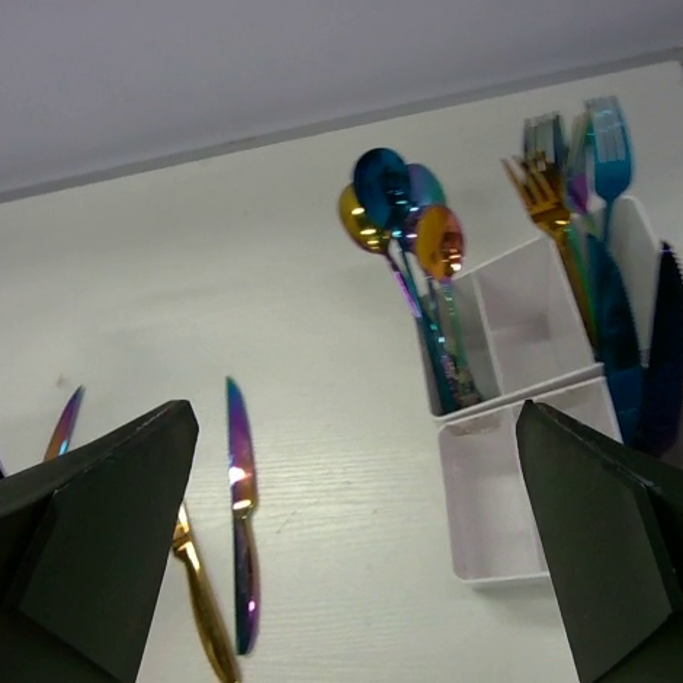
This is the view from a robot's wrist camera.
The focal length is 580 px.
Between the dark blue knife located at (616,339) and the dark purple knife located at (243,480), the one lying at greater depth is the dark purple knife.
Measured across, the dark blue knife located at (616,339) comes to 1.8 centimeters.
